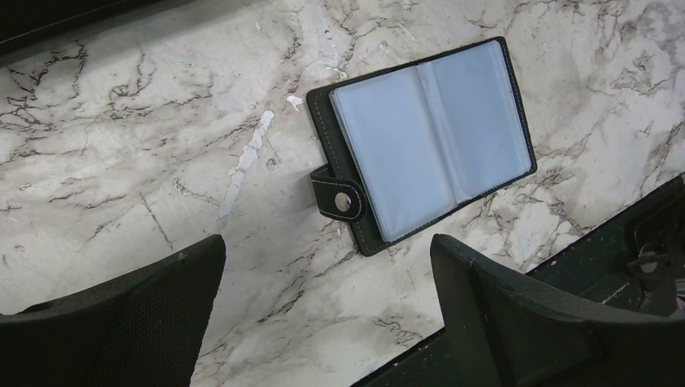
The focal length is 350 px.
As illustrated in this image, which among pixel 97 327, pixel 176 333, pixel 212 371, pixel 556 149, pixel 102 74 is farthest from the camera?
pixel 556 149

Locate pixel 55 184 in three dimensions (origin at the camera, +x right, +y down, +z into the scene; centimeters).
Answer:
(-12.9, -0.4, 15.9)

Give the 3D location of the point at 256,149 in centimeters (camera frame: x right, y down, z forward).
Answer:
(-4.7, -2.4, 19.3)

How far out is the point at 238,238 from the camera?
0.627 ft

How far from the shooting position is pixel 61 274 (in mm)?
161

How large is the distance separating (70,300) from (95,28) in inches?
5.41

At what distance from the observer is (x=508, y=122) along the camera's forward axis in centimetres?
25.2

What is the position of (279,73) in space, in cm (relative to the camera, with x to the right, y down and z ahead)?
(-3.5, -6.6, 19.7)

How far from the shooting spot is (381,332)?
227mm

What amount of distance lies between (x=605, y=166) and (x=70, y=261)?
0.395m

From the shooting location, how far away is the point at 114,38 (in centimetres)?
16.7

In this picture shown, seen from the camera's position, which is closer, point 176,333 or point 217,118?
point 176,333

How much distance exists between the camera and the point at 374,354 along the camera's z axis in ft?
0.741

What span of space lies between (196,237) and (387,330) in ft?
0.435

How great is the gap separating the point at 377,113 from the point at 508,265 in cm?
16.0

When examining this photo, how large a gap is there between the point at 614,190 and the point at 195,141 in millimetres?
353

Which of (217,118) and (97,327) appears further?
(217,118)

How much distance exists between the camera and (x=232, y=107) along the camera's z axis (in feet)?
0.617

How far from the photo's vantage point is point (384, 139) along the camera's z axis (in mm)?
214

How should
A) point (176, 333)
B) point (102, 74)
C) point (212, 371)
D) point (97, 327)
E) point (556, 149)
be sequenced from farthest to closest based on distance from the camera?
point (556, 149) → point (212, 371) → point (102, 74) → point (176, 333) → point (97, 327)

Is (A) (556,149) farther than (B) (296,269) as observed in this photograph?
Yes

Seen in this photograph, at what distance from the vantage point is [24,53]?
134 mm
